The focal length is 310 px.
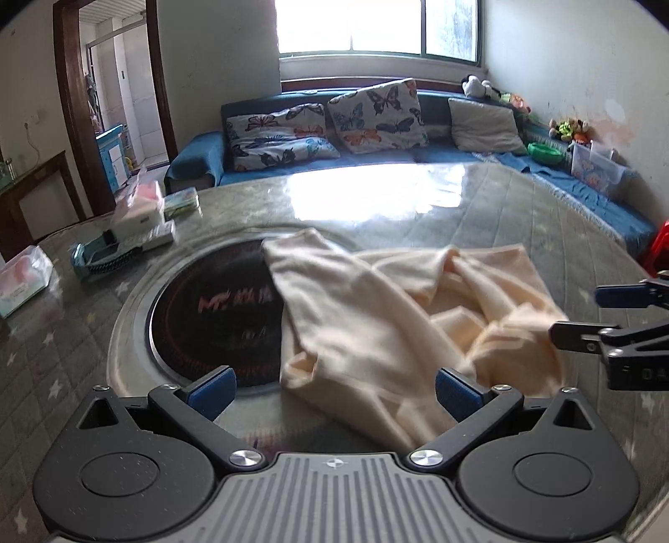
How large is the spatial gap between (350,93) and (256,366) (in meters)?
1.945

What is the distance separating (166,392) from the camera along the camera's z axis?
8.8 centimetres

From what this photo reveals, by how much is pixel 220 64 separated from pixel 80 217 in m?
1.590

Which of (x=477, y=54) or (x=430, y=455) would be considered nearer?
(x=430, y=455)

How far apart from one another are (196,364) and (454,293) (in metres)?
0.252

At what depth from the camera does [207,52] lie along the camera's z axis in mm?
1423

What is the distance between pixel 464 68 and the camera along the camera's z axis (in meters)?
2.269

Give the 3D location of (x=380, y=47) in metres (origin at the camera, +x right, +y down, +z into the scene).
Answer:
(0.408, -2.259, 2.172)

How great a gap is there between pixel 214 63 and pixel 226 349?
6.821 ft

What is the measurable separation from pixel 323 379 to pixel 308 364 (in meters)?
0.030

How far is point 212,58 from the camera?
1.463m

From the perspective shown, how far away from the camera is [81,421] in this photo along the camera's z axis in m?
0.062

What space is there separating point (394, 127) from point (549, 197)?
153.3 cm

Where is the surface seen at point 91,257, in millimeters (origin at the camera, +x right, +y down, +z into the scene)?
(-388, -58, 382)

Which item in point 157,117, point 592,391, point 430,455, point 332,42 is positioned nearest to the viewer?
point 430,455

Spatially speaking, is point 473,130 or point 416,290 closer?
point 416,290

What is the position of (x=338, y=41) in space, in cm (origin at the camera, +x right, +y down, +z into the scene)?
(2.5, -223.5, 209.4)

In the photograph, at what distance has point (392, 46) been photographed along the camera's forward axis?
2.179 meters

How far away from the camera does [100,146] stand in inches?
79.24

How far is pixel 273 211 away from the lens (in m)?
0.463

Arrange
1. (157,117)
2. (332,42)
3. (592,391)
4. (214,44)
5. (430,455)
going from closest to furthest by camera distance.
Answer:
(430,455)
(592,391)
(214,44)
(332,42)
(157,117)

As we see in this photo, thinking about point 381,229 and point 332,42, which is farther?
point 332,42

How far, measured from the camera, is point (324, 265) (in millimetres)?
341
